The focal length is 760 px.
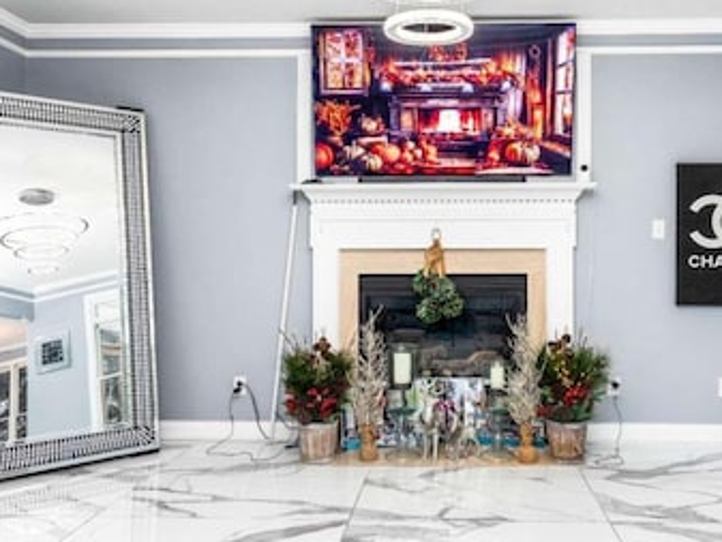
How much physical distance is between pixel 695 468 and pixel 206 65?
3.73 metres

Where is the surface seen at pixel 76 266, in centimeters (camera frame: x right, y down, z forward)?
(-157, -3, 444)

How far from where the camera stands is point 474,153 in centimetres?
459

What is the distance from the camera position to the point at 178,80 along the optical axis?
4.91m

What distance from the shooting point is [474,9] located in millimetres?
4431

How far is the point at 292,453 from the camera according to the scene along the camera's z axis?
15.0 feet

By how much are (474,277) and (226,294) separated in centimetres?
155

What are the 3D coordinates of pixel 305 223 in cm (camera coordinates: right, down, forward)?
(-34, -30, 482)

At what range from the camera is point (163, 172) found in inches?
193

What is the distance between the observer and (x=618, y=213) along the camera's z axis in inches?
180

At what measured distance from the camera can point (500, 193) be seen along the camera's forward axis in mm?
4606

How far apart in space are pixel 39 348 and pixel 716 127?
13.5 feet

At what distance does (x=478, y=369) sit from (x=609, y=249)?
1.10m

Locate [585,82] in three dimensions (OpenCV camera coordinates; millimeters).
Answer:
(1390, -1165, 4570)

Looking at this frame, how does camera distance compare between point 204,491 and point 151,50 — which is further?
point 151,50

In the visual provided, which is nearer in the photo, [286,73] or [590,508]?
[590,508]

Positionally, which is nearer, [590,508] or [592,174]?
[590,508]

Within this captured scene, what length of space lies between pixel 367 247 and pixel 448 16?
2.08 metres

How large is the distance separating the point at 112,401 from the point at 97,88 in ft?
6.38

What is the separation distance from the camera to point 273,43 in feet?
15.8

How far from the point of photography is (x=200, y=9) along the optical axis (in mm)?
4588
